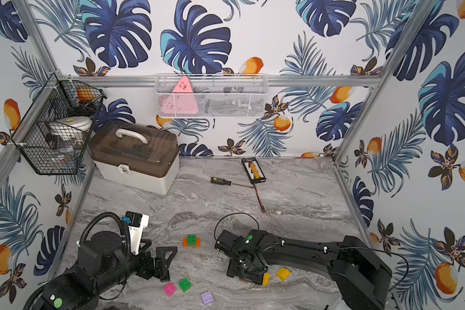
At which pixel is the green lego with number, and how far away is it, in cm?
(185, 284), 84.6 cm
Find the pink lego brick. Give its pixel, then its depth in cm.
(169, 288), 83.5 cm
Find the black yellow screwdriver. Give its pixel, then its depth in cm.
(213, 179), 111.9 cm
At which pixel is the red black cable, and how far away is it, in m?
(262, 208), 1.050 m
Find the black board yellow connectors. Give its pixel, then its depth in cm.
(251, 166), 118.1 cm
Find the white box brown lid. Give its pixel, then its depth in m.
(143, 156), 0.942 m
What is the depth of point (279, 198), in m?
1.09
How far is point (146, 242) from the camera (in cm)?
68.1
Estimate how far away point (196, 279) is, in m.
0.87
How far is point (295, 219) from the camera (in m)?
1.02
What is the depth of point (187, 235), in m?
0.97
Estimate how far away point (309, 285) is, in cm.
86.2
